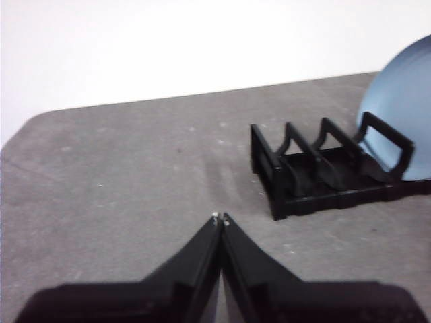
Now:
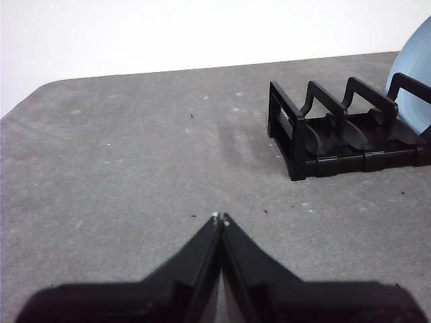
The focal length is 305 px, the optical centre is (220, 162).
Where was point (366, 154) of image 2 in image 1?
[339, 193]
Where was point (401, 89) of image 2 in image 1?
[368, 126]
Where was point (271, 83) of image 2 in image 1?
[252, 125]
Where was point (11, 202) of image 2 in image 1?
[11, 254]
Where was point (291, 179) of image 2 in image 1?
[274, 218]
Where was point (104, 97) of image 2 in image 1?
[93, 131]
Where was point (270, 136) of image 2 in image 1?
[253, 172]
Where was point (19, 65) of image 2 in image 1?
[6, 99]
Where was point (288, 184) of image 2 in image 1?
[271, 224]
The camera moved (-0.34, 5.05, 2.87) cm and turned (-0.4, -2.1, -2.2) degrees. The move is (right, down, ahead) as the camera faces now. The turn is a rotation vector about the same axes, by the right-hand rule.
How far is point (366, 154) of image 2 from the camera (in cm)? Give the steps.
Same point in image 1: (339, 193)
Lens distortion: small
With the camera's turn undone = (339, 193) rotated by (0.4, 2.1, 2.2) degrees = (351, 196)
Disparity in y = 196 − 154 = 42 px
Pixels from centre = 196 − 162 = 34 px
Depth = (focal length × move down − pixels from centre × move ahead) ÷ disparity = (305 × 5.05 − 34 × 2.87) ÷ 42 = (1540.25 − 97.58) ÷ 42 = 1442.67 ÷ 42 = 34.3 cm
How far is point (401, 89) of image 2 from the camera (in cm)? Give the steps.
Same point in image 1: (368, 126)
Lens distortion: small
With the camera's turn undone = (368, 126) rotated by (0.4, 2.1, 2.2) degrees = (384, 129)
Disparity in y = 129 − 89 = 40 px
Pixels from centre = 129 − 162 = -33 px
Depth = (focal length × move down − pixels from centre × move ahead) ÷ disparity = (305 × 5.05 − (-33) × 2.87) ÷ 40 = (1540.25 − (-94.71)) ÷ 40 = 1634.96 ÷ 40 = 40.9 cm
